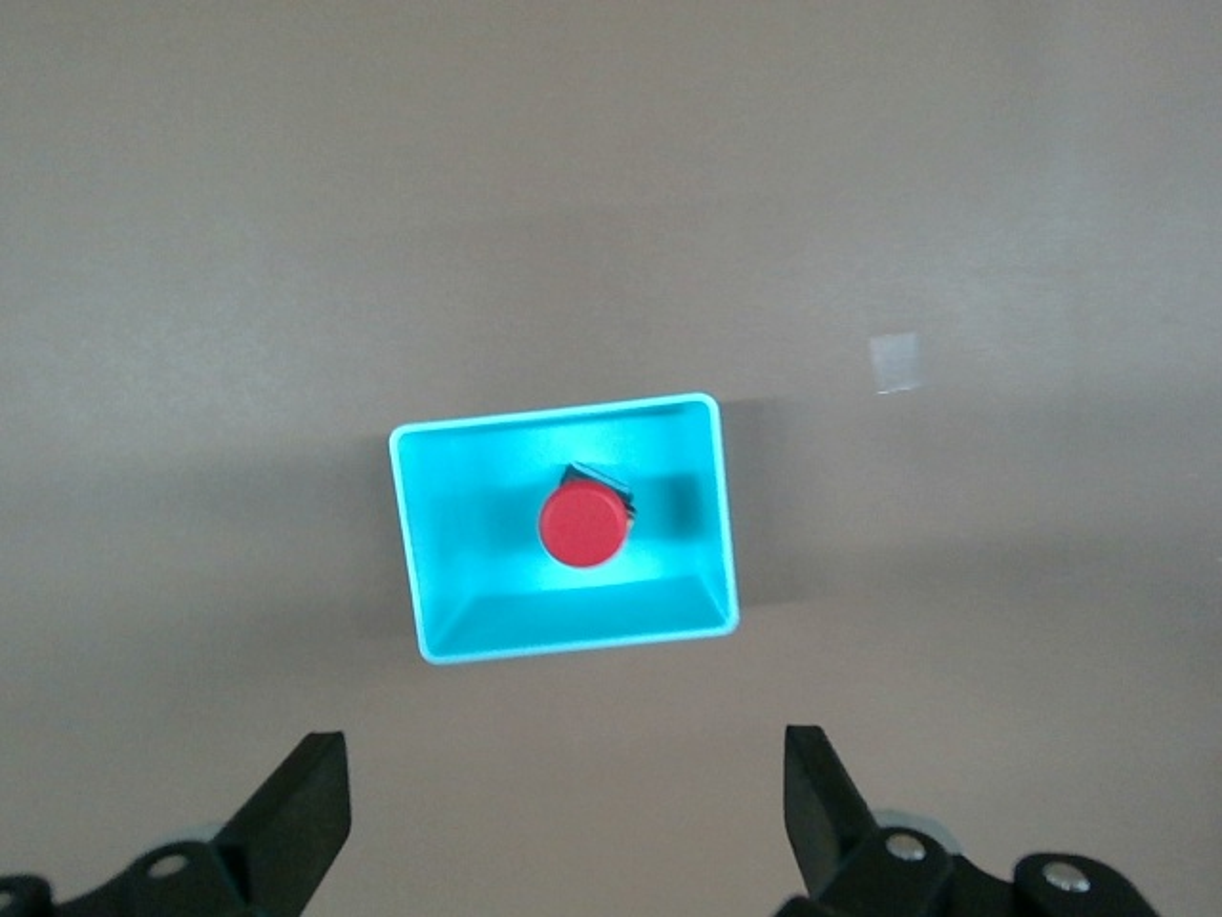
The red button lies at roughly 32.8 centimeters from the camera.
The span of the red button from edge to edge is 4.0 centimeters.
